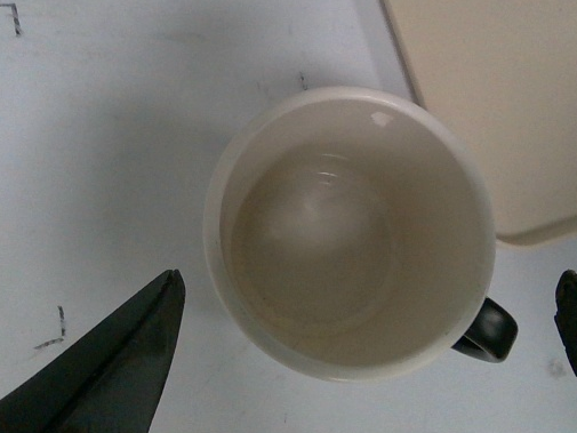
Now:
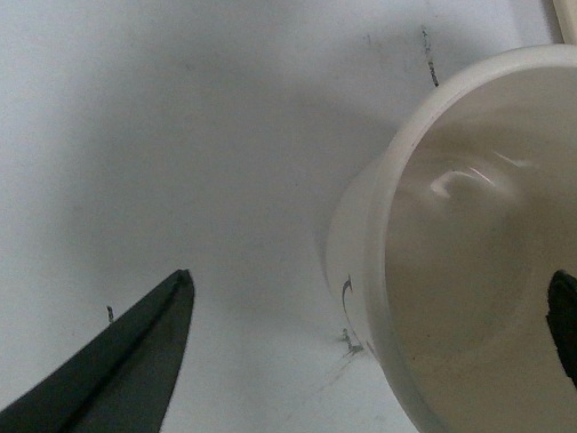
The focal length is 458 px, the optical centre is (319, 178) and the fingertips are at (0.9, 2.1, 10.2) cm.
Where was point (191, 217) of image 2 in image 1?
[123, 232]
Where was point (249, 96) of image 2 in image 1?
[165, 136]
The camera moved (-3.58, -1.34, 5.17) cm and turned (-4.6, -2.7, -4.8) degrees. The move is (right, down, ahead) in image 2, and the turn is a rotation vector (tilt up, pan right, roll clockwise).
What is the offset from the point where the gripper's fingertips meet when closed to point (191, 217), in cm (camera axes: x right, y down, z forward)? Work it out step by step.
Same point in image 1: (123, 232)
Lens distortion: small
Without the rotation = (123, 232) rotated by (4.6, 2.7, 4.8) degrees = (147, 179)
Shift in x = 147 - 191 = -44 px
Pixels from centre = 147 - 319 = -172 px
Depth = (focal length * move right - pixels from centre * move ahead) / shift = (458 * (-3.58) - (-172) * 5.17) / (-44) = (-1639.64 - (-889.24)) / (-44) = -750.4 / (-44) = 17.1 cm
Right of the camera = (x - centre x) * depth / focal length = (191 - 319) * 17.1 / 458 = -4.8 cm
Down from the camera = (y - centre y) * depth / focal length = (217 - 178) * 17.1 / 458 = 1.5 cm
Offset = (right, down, depth) - fingertips = (-4.8, 1.5, 17.1) - (0.9, 2.1, 10.2) = (-5.7, -0.6, 6.9) cm
Would closing now pinch that exact spot? no
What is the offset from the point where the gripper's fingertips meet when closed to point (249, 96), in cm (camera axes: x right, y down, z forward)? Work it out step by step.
Same point in image 1: (165, 136)
Lens distortion: small
Without the rotation = (165, 136) rotated by (4.6, 2.7, 4.8) degrees = (193, 88)
Shift in x = 193 - 249 = -56 px
Pixels from centre = 193 - 319 = -126 px
Depth = (focal length * move right - pixels from centre * move ahead) / shift = (458 * (-3.58) - (-126) * 5.17) / (-56) = (-1639.64 - (-651.42)) / (-56) = -988.22 / (-56) = 17.6 cm
Right of the camera = (x - centre x) * depth / focal length = (249 - 319) * 17.6 / 458 = -2.7 cm
Down from the camera = (y - centre y) * depth / focal length = (96 - 178) * 17.6 / 458 = -3.2 cm
Offset = (right, down, depth) - fingertips = (-2.7, -3.2, 17.6) - (0.9, 2.1, 10.2) = (-3.6, -5.3, 7.4) cm
Would closing now pinch that exact spot? no
